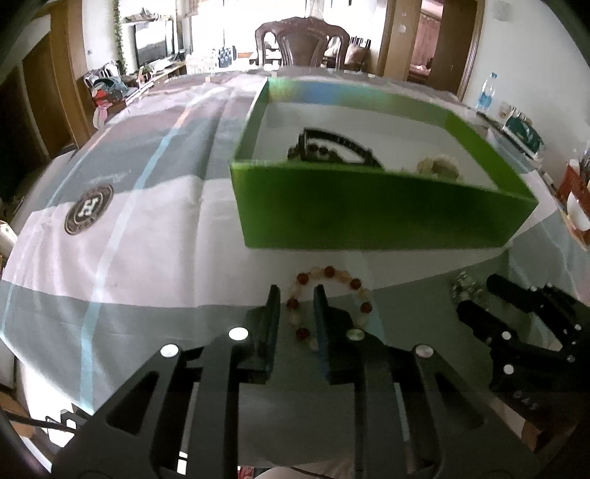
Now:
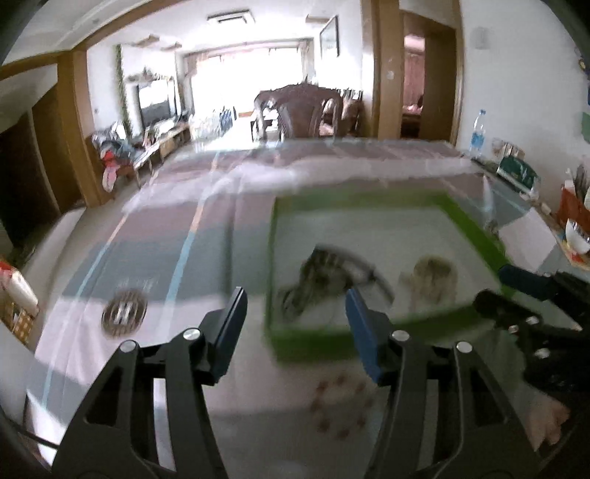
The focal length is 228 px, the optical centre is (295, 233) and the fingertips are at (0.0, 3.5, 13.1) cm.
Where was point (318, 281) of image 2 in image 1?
[305, 160]
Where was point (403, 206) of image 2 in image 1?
[405, 115]
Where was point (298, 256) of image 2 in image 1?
[286, 144]
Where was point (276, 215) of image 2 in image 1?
[265, 101]
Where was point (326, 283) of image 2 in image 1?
[315, 161]
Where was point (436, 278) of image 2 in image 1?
[442, 177]
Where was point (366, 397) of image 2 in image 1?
[364, 298]
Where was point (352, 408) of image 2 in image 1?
[343, 312]
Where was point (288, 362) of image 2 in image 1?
[259, 248]
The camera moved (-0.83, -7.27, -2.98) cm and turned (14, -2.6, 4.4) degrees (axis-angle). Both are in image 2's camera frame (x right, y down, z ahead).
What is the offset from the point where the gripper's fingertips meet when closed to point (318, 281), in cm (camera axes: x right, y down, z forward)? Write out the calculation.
Same point in image 1: (305, 160)
Lens distortion: small
Without the rotation = (305, 160) rotated by (-14, 2.6, -4.4) degrees = (311, 217)
Parallax in y = 217 - 281 = -64 px
Pixels from centre = 217 - 233 = -16 px
Depth = (focal length * move down - pixels from centre * move ahead) / parallax = (228 * (-7.27) - (-16) * (-2.98)) / (-64) = (-1657.56 - 47.68) / (-64) = -1705.24 / (-64) = 26.6 cm
Right of the camera = (x - centre x) * depth / focal length = (318 - 295) * 26.6 / 228 = 2.7 cm
Down from the camera = (y - centre y) * depth / focal length = (281 - 233) * 26.6 / 228 = 5.6 cm
From the fingertips = (right, down, depth) - fingertips = (2.7, 5.6, 26.6) - (0.0, 3.5, 13.1) = (2.7, 2.1, 13.5) cm
Between the fingers? no
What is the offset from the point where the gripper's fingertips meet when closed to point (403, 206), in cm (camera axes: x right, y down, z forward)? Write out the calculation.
Same point in image 1: (405, 115)
Lens distortion: too large to triangulate
Depth: about 31.7 cm
Right of the camera: about 16.4 cm
Down from the camera: about -4.2 cm
From the fingertips = (right, down, depth) - fingertips = (16.4, -4.2, 31.7) - (0.0, 3.5, 13.1) = (16.4, -7.7, 18.6) cm
Between the fingers? no
